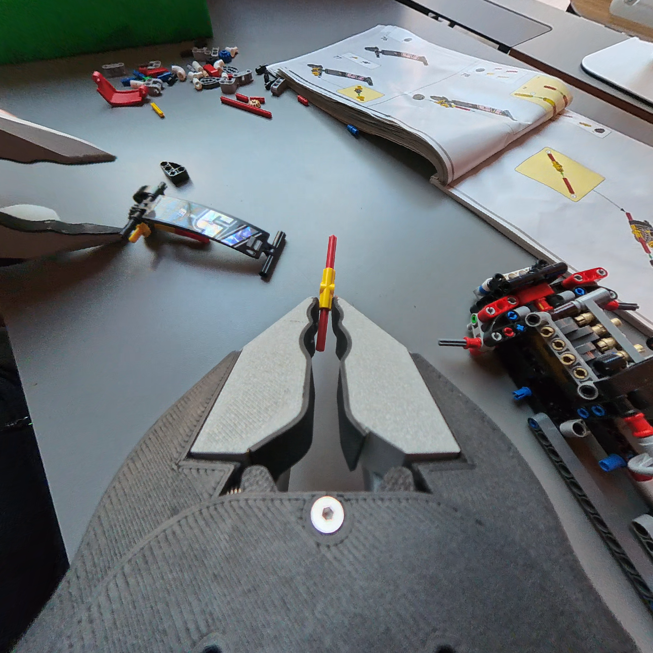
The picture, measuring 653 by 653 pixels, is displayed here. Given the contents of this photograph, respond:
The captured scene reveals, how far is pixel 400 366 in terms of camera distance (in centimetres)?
9.0

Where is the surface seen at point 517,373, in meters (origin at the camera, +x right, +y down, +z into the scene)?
(0.113, 0.028, 0.163)

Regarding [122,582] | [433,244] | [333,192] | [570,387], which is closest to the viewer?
[122,582]

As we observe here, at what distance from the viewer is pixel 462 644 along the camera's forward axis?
37mm

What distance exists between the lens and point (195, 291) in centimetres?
19.4

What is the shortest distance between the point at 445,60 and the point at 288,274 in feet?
1.14

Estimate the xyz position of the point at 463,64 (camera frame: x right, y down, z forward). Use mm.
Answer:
(157, -301, 315)

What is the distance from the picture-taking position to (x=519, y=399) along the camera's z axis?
15.7cm

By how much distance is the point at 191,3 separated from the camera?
1.071 ft

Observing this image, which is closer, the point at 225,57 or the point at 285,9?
the point at 225,57

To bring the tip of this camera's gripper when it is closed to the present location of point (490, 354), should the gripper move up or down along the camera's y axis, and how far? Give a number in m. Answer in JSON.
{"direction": "down", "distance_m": 0.032}

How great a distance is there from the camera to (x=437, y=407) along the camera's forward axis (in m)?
0.08

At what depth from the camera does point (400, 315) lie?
187 mm

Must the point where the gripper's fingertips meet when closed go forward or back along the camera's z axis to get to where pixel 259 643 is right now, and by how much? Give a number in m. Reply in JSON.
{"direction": "back", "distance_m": 0.116}

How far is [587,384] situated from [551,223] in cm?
15.0

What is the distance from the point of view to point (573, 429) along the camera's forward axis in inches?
5.65

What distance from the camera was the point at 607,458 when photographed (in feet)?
0.43

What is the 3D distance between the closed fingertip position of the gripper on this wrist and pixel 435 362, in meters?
0.08

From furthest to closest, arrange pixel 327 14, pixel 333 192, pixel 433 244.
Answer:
pixel 327 14 → pixel 333 192 → pixel 433 244

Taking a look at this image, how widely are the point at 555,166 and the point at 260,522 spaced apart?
1.123 feet

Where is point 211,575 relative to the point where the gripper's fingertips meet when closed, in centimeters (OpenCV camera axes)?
(-1.7, 5.3, -11.0)

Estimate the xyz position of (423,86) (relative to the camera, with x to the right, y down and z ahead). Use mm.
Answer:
(103, -255, 290)

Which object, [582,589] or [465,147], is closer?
[582,589]

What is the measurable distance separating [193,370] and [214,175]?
0.18 metres

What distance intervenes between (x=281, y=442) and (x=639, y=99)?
0.51 meters

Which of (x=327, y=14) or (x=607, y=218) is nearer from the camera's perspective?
(x=607, y=218)

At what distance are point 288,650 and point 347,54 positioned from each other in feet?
1.58
